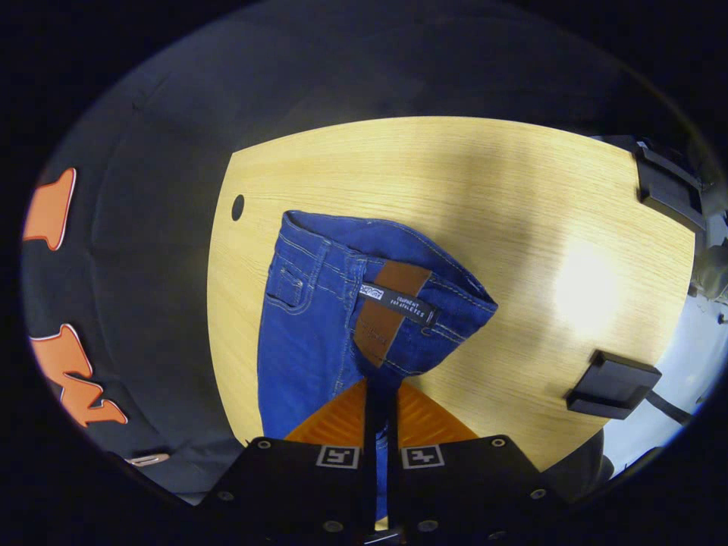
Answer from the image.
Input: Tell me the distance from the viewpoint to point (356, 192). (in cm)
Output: ~24.3 centimetres
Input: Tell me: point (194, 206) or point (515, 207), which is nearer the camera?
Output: Point (515, 207)
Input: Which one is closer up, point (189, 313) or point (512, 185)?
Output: Point (512, 185)
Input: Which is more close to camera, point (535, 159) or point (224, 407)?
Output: Point (535, 159)
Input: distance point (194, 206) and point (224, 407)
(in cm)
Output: ~66.7 centimetres
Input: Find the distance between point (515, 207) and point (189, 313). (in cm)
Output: ~65.2 centimetres
